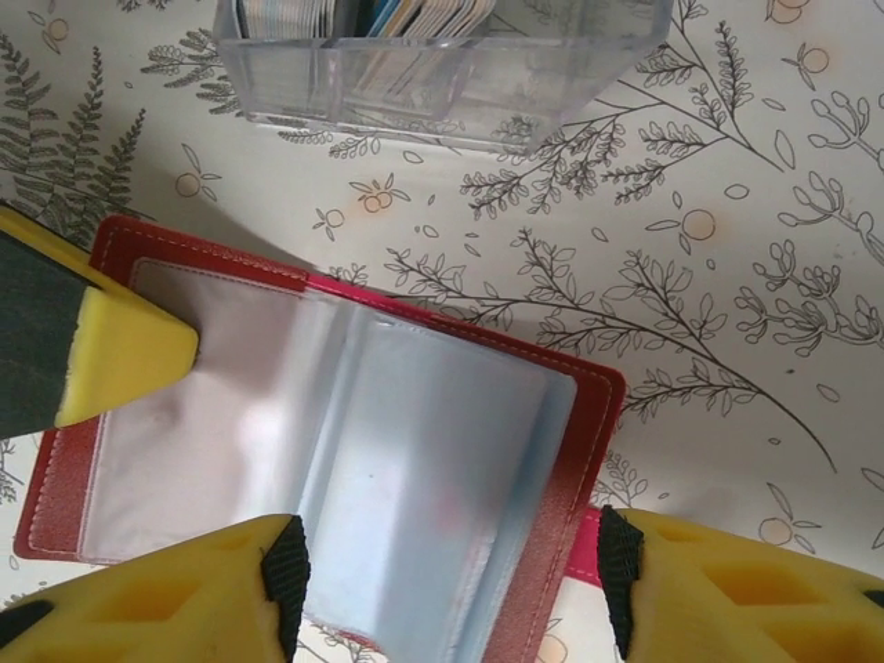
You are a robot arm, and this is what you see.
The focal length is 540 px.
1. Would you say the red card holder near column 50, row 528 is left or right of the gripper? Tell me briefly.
Left, as far as I can tell.
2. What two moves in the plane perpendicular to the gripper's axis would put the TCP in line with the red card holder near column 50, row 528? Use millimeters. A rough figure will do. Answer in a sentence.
Go 122 mm to the left and 53 mm down.
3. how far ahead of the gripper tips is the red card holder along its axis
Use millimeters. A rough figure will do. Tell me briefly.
54 mm or so.
